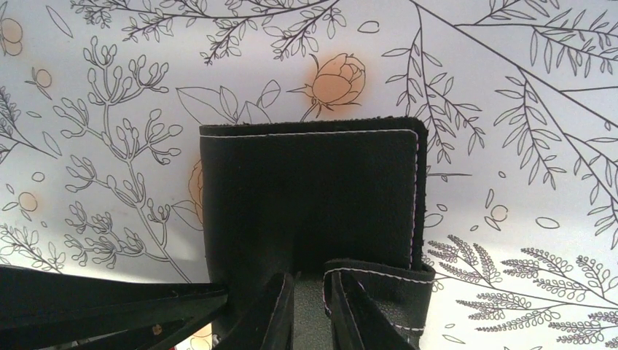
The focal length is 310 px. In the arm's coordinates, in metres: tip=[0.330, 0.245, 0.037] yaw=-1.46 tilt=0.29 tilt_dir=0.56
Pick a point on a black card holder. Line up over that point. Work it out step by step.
Black card holder: pixel (314, 185)
Going straight down, the gripper lands at: (322, 269)
Error right in the picture ~ -0.003 m
Error up in the picture ~ 0.029 m
Picture right, in the arm's axes = (cos(yaw), sin(yaw)) = (cos(-1.46), sin(-1.46)) = (0.111, -0.994)
Picture up, in the arm's axes = (-sin(yaw), cos(yaw)) = (0.994, 0.111)
Move = error right * picture right + error up * picture up = -0.003 * (0.111, -0.994) + 0.029 * (0.994, 0.111) = (0.028, 0.006) m
Target = tip + move = (0.330, 0.245) + (0.028, 0.006) = (0.358, 0.251) m
Distance to move = sqrt(0.028**2 + 0.006**2) = 0.029 m
Already lined up (within 0.02 m)? 0.029 >= 0.02, so no
